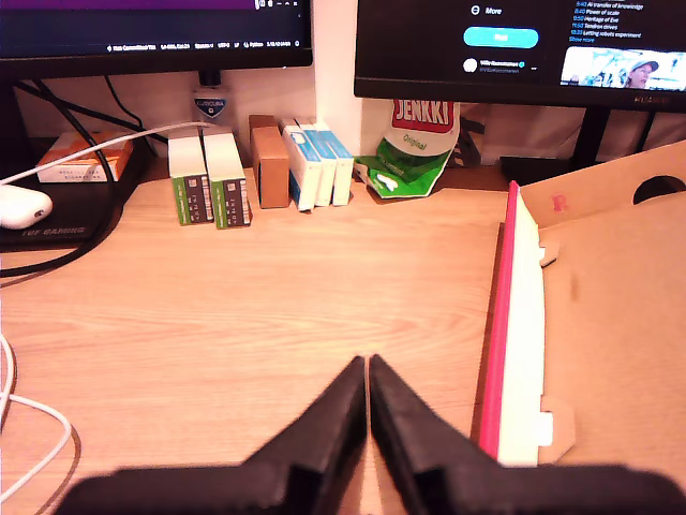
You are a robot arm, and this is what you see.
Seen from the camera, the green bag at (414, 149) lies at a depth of 22.7in.
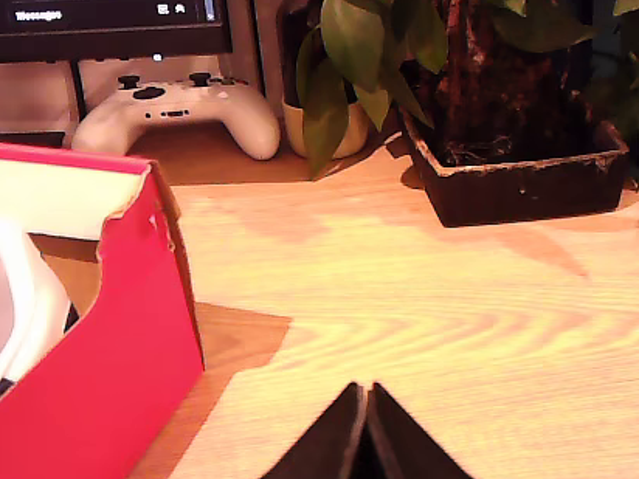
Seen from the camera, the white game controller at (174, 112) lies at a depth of 22.5in.
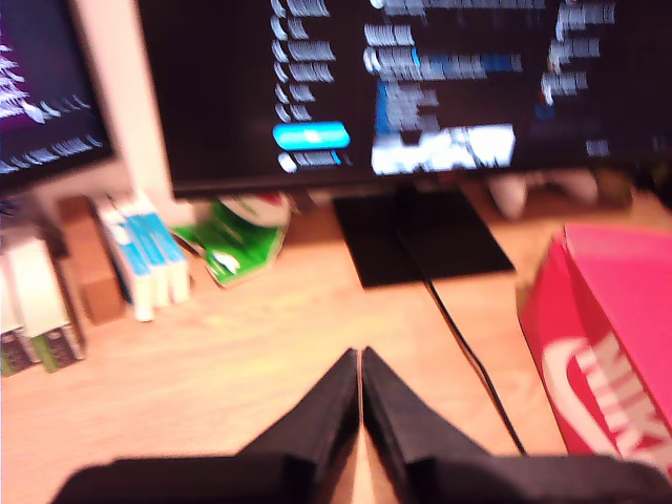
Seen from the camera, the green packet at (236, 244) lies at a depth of 21.8in.
